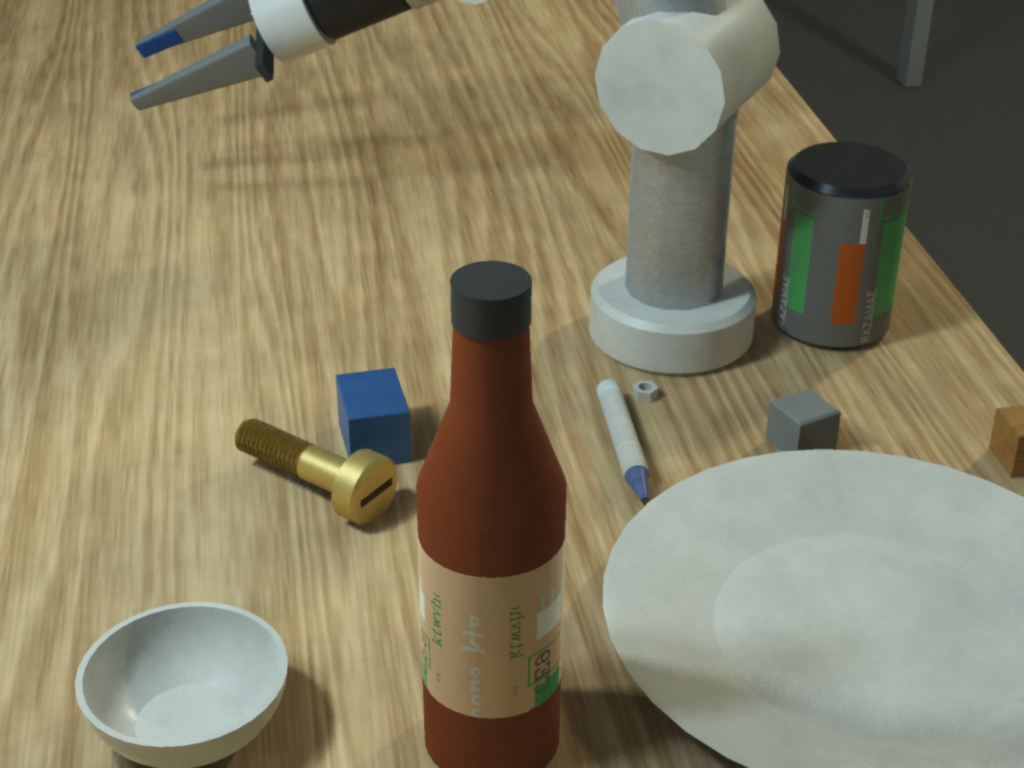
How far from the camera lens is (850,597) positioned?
0.790m

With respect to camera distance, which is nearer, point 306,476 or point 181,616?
point 181,616

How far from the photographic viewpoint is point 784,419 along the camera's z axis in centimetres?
88.7

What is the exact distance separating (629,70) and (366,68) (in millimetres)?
540

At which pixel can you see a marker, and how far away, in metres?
(624,438), 0.887 metres

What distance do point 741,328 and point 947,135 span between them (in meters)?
2.088

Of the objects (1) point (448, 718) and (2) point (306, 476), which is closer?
(1) point (448, 718)

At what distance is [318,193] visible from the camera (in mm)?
1174

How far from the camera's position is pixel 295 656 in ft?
2.487

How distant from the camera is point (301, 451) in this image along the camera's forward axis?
853 mm

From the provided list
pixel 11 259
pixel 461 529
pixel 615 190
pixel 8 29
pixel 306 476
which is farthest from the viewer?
pixel 8 29

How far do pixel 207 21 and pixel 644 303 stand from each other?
0.389m

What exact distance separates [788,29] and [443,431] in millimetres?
2904

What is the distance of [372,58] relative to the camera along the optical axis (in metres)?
1.398

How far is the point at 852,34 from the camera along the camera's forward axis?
131.30 inches

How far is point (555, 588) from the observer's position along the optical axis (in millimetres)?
650

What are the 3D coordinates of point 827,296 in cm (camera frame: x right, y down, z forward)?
(19.0, -5.3, 97.0)

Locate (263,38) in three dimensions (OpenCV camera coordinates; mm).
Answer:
(-165, -230, 1070)

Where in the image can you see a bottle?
(491,541)
